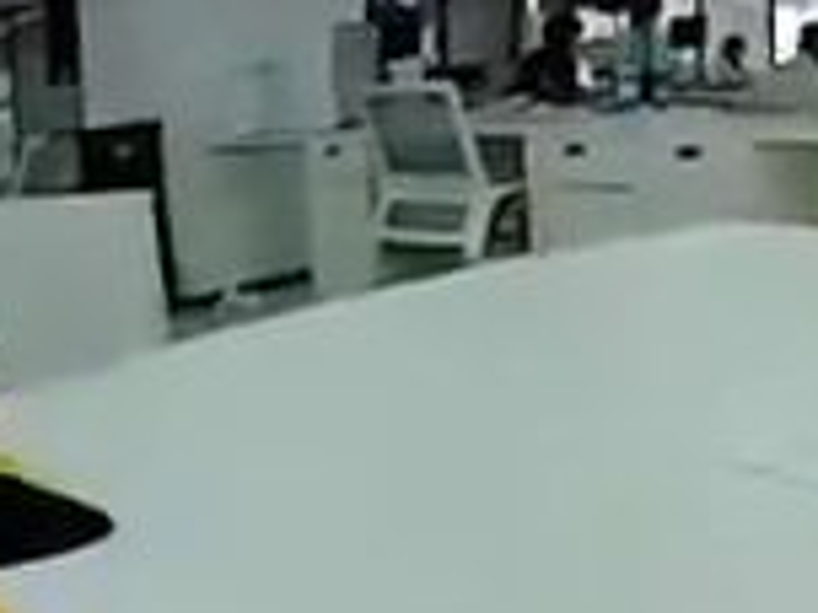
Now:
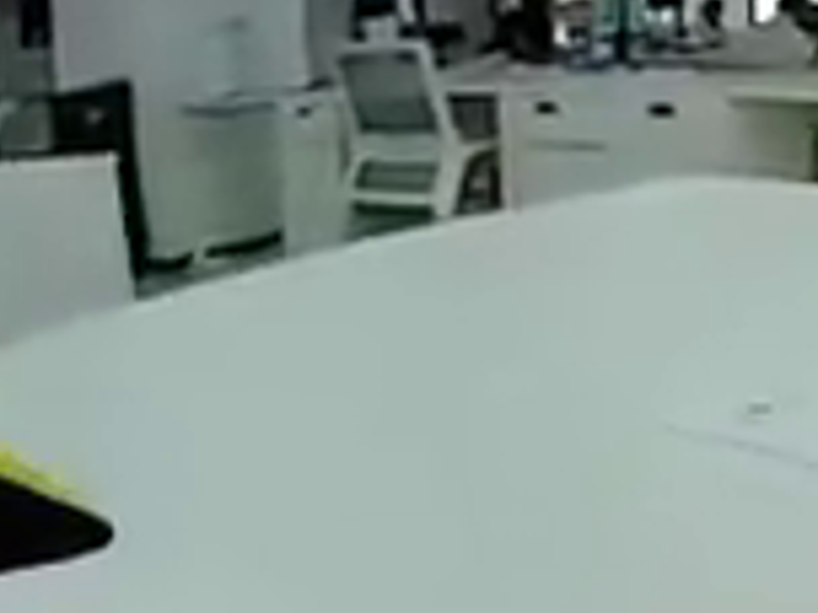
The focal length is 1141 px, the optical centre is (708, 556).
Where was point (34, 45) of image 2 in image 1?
[63, 82]
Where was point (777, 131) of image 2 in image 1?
[802, 174]
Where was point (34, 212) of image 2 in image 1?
[68, 248]
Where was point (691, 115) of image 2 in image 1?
[717, 157]
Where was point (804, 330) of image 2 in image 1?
out of view
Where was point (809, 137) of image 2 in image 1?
out of view
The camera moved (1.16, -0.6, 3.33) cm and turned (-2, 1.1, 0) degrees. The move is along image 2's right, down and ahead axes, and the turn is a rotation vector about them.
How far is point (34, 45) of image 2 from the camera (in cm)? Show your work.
Same point in image 1: (63, 82)
Lens distortion: too large to triangulate
Depth by eye ≈ 435.3 cm
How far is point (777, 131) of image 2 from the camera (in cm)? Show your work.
Same point in image 1: (802, 174)
Lens distortion: too large to triangulate
Depth by eye ≈ 269.2 cm
